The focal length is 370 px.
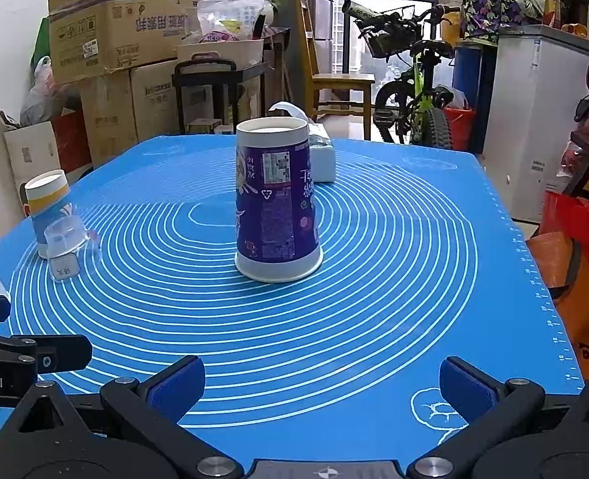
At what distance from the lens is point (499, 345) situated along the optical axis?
233 mm

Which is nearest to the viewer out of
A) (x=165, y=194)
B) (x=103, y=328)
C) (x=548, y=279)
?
(x=103, y=328)

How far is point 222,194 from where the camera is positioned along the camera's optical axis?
1.564 feet

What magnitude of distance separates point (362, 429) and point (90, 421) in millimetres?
157

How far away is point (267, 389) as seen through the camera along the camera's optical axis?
0.705ft

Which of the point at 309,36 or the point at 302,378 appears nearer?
the point at 302,378

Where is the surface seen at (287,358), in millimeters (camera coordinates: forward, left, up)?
(237, 6, -79)

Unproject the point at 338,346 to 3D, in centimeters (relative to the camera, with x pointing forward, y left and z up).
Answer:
(24.4, -3.0, -7.3)

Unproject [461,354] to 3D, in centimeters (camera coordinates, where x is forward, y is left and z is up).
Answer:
(22.9, -11.6, -7.9)

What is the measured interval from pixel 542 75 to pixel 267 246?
1330mm

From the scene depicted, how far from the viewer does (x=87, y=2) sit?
2.244ft

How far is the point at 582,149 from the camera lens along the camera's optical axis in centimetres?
89.9

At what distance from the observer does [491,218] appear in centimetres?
40.6

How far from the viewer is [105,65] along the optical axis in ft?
2.532

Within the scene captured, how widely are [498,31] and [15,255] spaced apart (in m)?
2.076

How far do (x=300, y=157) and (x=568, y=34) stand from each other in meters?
1.361

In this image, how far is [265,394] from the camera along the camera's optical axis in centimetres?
21.1

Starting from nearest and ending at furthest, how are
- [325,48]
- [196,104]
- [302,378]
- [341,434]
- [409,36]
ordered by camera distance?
[341,434] < [302,378] < [196,104] < [409,36] < [325,48]

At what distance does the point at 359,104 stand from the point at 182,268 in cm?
276.0

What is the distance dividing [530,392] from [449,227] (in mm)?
335

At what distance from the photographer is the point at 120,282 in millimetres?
318

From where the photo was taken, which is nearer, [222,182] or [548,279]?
[222,182]

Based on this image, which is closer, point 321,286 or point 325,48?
point 321,286
